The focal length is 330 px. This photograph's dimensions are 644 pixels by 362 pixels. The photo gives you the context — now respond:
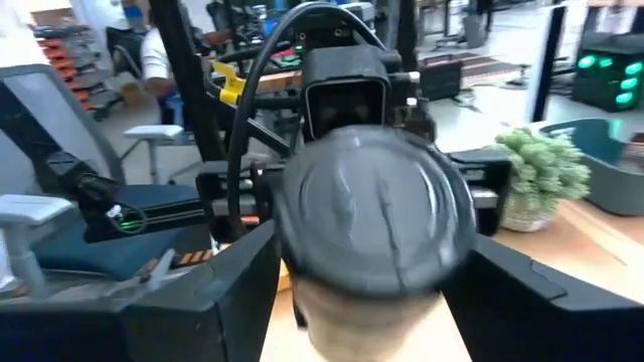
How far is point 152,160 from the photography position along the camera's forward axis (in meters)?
1.512

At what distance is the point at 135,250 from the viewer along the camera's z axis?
112.9 cm

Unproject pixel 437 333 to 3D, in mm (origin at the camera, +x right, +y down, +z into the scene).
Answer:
(132, 171, 365)

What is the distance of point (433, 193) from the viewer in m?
0.072

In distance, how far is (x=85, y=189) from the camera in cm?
55.7

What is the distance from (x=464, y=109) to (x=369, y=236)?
381.7 centimetres

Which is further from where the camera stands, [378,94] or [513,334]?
[378,94]

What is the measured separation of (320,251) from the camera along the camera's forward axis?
67 mm

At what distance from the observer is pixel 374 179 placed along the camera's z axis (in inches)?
2.92

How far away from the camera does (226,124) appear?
1.785ft

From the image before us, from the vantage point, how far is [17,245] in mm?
926

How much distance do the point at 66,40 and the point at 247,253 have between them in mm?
5459

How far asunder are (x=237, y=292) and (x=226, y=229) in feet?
0.497

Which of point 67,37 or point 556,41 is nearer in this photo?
point 556,41

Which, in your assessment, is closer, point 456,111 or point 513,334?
point 513,334

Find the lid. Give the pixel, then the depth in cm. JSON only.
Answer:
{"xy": [374, 216], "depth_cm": 7.0}

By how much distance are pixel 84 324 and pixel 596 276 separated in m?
0.531

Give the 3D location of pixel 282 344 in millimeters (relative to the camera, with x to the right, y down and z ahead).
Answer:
(-44, 191, 380)
